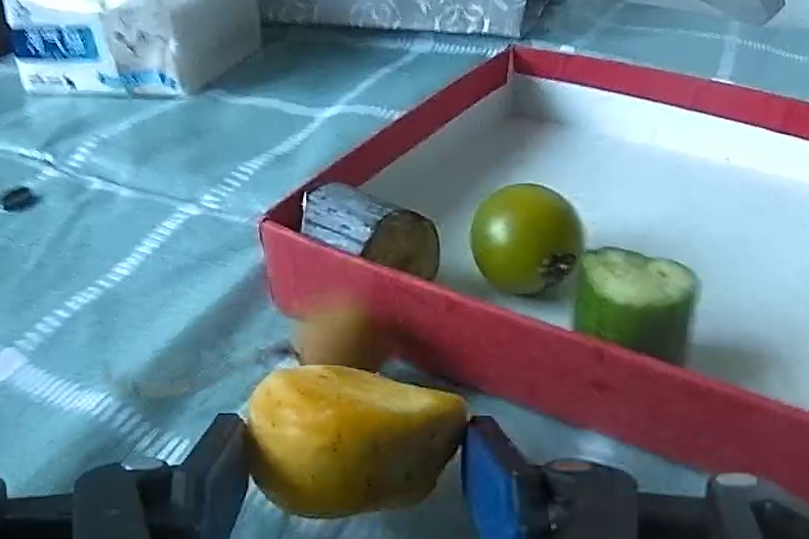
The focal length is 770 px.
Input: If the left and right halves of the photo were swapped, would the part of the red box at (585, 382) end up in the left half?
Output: Yes.
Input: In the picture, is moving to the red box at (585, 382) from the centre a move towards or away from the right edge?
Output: Towards.
